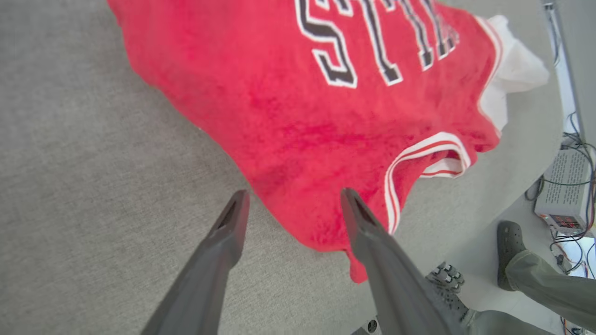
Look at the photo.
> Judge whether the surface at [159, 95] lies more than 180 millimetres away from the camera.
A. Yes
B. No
B.
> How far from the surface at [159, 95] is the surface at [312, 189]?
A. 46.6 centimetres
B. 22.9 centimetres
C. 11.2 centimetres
C.
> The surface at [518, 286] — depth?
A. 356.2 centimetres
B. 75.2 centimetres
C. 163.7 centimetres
B.
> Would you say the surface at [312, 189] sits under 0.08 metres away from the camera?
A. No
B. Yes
A.
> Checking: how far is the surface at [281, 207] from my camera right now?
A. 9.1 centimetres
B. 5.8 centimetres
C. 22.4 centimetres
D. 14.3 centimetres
D.
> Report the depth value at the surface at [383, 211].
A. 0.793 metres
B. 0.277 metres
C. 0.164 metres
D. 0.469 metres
C.
